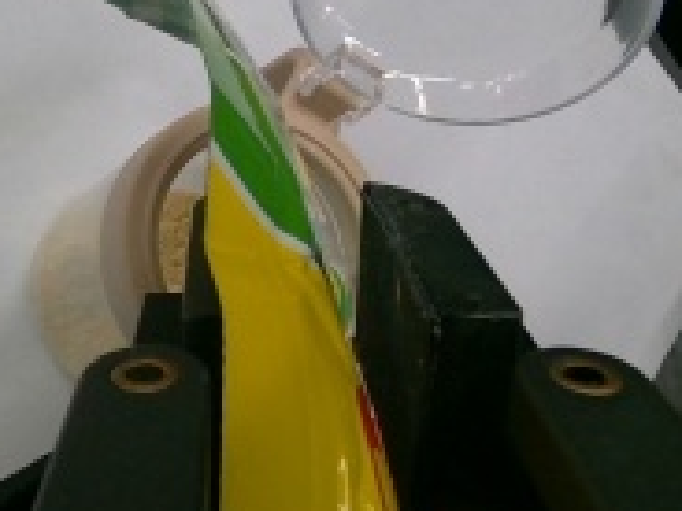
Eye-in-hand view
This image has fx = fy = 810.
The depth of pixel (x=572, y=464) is 6.6 cm.
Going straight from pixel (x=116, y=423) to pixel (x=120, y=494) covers 0.9 cm.
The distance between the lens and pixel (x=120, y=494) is 6.0 cm.
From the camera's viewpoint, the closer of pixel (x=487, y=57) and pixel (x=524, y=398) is pixel (x=524, y=398).
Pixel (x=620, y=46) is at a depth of 19.1 cm.
